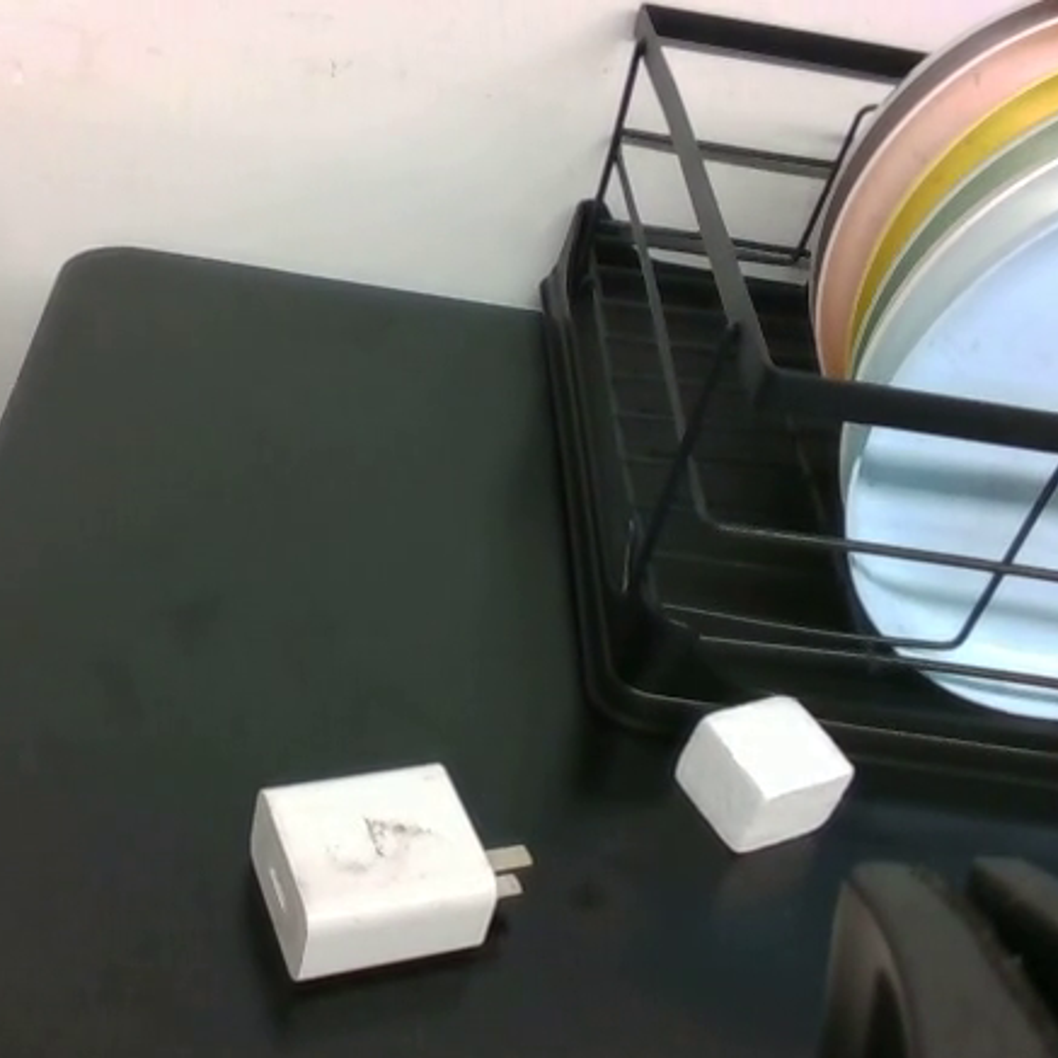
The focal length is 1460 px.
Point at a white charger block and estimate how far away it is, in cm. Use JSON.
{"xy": [766, 775], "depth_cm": 43.3}
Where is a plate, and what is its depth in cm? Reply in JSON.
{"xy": [1047, 328], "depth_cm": 44.5}
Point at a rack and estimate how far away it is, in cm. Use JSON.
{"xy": [696, 410], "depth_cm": 46.2}
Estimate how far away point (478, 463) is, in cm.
58.9
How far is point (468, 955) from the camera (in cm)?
39.1
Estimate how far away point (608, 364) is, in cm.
61.6
